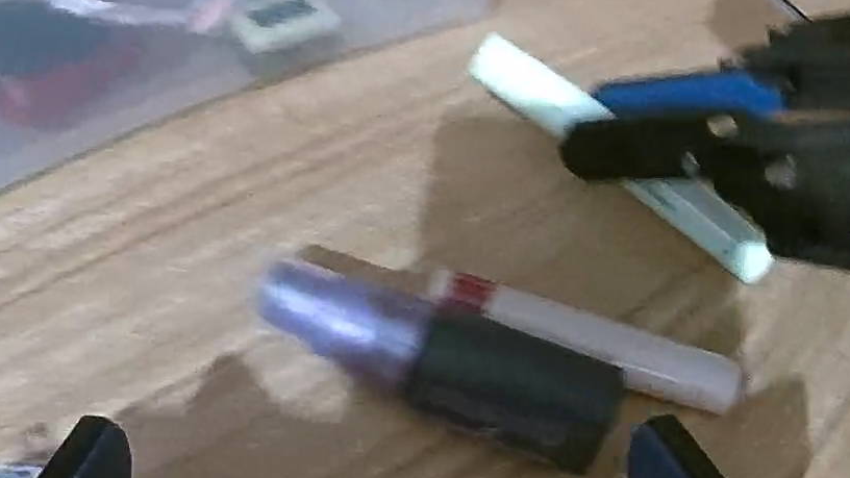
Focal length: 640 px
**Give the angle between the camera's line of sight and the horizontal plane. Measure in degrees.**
Roughly 51°

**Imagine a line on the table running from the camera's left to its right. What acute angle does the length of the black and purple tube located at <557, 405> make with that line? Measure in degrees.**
Roughly 23°

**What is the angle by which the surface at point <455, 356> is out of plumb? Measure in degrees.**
Roughly 78°

